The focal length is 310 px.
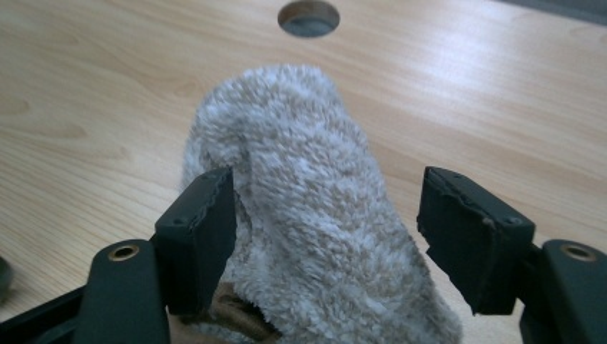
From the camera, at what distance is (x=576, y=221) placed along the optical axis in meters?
0.163

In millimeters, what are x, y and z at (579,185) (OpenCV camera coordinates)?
(156, 7, 173)

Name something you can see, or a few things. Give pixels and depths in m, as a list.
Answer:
- cloth (308, 178): 0.085 m

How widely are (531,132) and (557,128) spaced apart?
1.7 centimetres

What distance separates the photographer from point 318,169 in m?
0.086

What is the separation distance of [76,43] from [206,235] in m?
0.247

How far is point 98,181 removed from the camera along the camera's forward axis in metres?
0.179

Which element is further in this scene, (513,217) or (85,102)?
(85,102)

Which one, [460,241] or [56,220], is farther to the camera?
[56,220]

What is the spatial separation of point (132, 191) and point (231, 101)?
0.356 ft

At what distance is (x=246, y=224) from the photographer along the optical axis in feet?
0.369

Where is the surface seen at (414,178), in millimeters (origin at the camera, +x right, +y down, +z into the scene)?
(64, 3, 176)

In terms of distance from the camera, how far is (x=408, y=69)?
8.55 inches

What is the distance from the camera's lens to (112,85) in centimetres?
21.4

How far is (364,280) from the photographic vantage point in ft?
0.256

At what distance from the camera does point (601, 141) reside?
186mm

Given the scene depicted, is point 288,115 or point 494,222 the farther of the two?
point 288,115

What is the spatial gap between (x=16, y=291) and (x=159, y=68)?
15.5 centimetres
